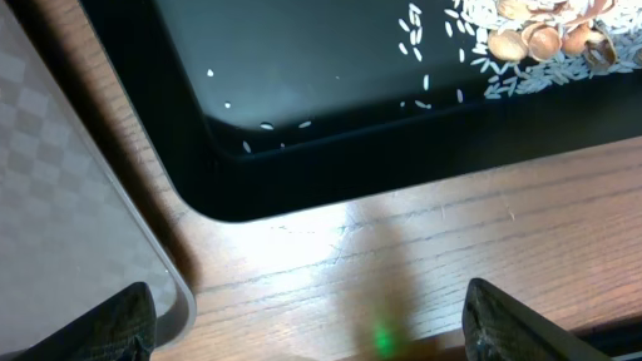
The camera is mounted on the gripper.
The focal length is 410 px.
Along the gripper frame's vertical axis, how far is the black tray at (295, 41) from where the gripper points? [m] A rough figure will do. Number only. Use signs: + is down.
-0.05
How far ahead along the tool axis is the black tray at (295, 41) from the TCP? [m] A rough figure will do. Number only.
0.11
